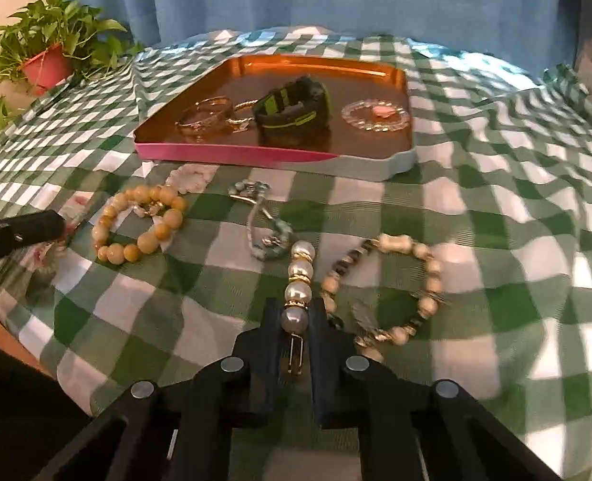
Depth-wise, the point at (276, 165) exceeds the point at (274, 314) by 9.6 cm.
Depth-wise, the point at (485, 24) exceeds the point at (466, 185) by 14.9 cm.
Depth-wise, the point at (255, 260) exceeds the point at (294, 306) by 4.4 cm.
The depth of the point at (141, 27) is 49.5 cm.
